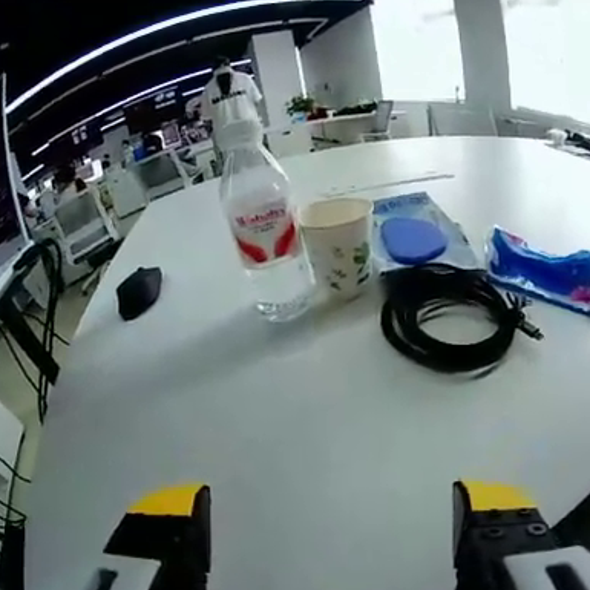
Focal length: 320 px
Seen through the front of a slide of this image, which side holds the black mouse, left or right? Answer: Left.
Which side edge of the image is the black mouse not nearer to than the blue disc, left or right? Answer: Right.
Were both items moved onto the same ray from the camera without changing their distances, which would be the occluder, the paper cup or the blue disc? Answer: The paper cup.
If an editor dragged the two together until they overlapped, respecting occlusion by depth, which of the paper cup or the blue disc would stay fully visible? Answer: The paper cup.
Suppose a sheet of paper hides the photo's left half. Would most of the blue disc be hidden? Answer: No.
